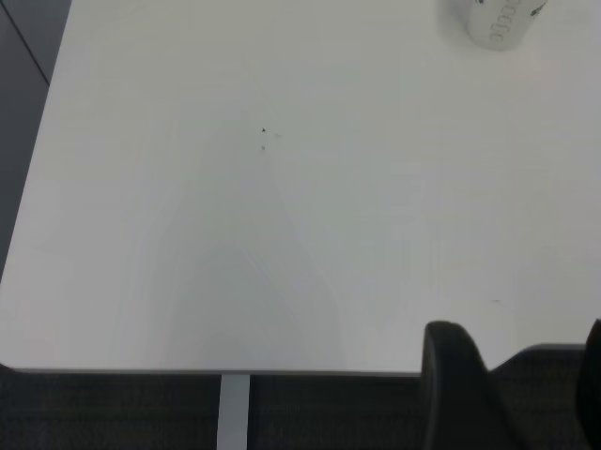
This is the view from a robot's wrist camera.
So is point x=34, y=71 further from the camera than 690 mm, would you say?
Yes.

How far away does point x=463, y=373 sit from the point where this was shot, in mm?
100

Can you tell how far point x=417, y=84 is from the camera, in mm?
585

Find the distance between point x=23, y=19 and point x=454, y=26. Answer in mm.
794

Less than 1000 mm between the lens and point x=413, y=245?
Yes.

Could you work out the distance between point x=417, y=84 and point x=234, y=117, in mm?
188

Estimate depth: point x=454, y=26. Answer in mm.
619

